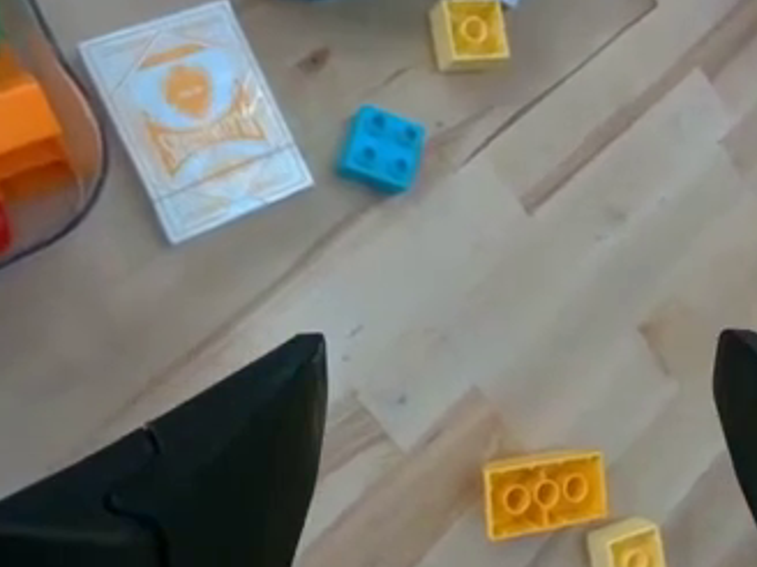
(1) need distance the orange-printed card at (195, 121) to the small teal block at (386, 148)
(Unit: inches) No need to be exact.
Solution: roughly 3 inches
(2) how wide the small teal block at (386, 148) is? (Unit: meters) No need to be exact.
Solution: Looks like 0.04 meters.
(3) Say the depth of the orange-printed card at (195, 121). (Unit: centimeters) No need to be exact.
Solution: 32 centimeters, roughly.
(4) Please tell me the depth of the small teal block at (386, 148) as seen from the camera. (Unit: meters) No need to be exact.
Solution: Estimated at 0.35 meters.
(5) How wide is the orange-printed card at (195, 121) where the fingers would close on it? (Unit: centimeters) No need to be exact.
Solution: Best guess: 6 centimeters.
